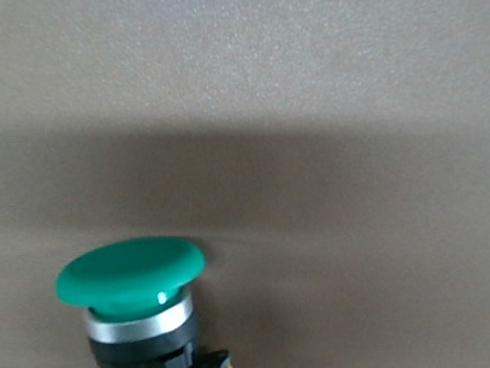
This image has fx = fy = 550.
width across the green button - 3.8 centimetres
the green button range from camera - 13.6 centimetres
